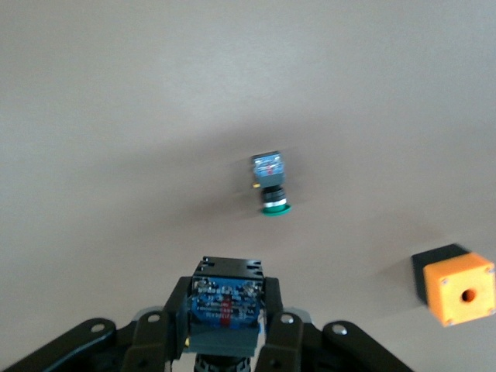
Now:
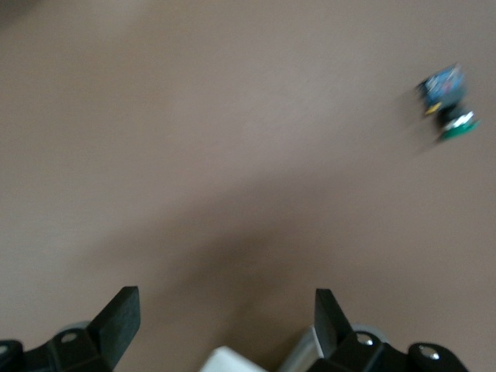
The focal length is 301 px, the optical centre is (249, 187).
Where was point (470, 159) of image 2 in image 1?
[286, 232]
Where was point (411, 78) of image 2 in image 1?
[248, 148]
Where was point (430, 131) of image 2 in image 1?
[256, 200]
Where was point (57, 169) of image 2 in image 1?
out of view
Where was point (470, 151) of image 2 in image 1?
[287, 225]
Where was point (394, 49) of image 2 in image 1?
[238, 116]
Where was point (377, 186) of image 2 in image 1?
[198, 238]
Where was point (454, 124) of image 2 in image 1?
[270, 204]
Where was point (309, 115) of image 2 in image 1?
[144, 158]
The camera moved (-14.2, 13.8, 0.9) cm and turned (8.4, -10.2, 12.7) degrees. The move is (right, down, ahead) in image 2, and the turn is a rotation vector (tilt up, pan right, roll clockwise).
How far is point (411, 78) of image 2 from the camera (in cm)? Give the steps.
Match in image 1: (248, 148)
Lens distortion: small
With the camera's turn undone = (248, 148) rotated by (-8.4, 10.2, -12.7) degrees = (298, 187)
Parallax in x = 298 - 411 = -113 px
Pixels from centre = 298 - 249 = 49 px
Depth = (focal length * move right - pixels from centre * move ahead) / parallax = (301 * (-14.2) - 49 * 0.9) / (-113) = (-4274.2 - 44.1) / (-113) = -4318.3 / (-113) = 38.2 cm
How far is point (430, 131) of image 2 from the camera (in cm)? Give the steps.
Match in image 1: (256, 200)
Lens distortion: small
With the camera's turn undone = (256, 200) rotated by (-8.4, 10.2, -12.7) degrees = (318, 237)
Parallax in x = 318 - 430 = -112 px
Pixels from centre = 318 - 249 = 69 px
Depth = (focal length * move right - pixels from centre * move ahead) / parallax = (301 * (-14.2) - 69 * 0.9) / (-112) = (-4274.2 - 62.1) / (-112) = -4336.3 / (-112) = 38.7 cm
